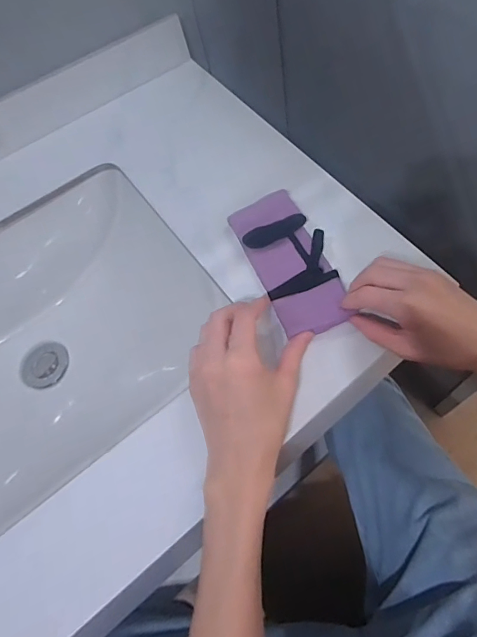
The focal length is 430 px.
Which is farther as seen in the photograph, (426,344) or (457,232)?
(457,232)

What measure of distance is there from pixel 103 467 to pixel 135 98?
1.472 ft

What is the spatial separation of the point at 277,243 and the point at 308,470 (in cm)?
50.1

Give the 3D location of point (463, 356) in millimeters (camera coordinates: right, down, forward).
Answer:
(181, 30, 326)

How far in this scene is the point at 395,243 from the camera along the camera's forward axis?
418 millimetres

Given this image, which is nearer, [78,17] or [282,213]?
[282,213]

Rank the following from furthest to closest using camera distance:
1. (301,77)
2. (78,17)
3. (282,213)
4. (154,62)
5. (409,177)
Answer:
1. (301,77)
2. (409,177)
3. (154,62)
4. (78,17)
5. (282,213)

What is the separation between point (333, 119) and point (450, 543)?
0.63 metres

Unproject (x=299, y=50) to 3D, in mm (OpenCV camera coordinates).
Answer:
(99, -432, 629)

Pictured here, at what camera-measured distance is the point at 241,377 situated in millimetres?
334

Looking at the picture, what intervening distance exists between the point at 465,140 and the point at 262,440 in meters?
0.44

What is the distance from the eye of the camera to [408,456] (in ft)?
1.90

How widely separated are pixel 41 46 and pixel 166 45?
148mm

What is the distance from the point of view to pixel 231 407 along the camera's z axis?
33.1 cm

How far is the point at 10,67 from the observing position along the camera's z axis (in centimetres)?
48.9

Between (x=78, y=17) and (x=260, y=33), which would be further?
(x=260, y=33)

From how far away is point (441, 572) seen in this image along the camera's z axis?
499 mm

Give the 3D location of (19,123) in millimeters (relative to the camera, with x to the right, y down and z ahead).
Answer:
(-263, -242, 534)

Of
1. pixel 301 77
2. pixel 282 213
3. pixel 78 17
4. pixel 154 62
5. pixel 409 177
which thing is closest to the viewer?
pixel 282 213

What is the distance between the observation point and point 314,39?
1.916 ft

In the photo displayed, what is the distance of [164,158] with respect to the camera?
1.680ft

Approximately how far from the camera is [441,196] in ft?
1.89

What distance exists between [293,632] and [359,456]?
22.6 centimetres
